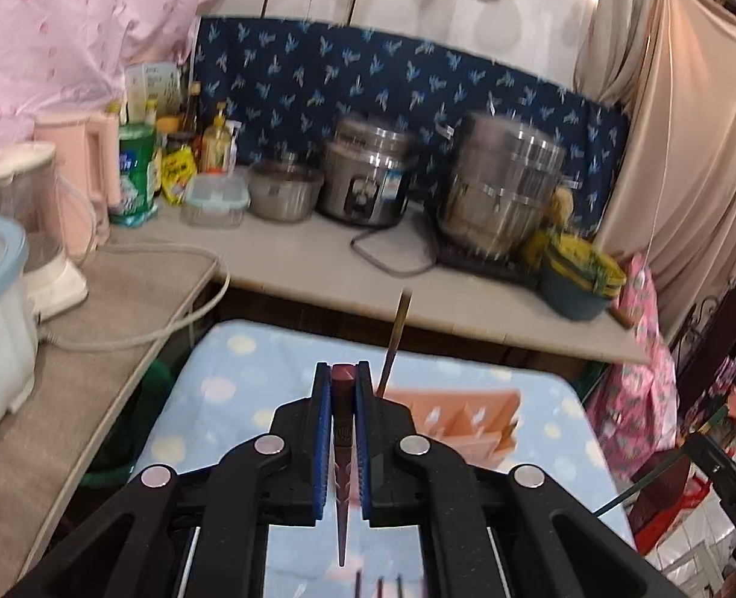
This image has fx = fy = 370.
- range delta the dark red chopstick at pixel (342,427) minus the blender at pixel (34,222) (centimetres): -31.0
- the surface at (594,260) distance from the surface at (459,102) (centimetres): 60.7
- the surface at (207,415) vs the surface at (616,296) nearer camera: surface at (207,415)
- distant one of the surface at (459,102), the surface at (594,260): surface at (459,102)
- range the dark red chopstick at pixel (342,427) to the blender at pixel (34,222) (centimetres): 66.0
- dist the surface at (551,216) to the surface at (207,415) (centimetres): 95.8
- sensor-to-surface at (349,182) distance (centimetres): 85.6
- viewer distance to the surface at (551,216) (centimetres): 93.5
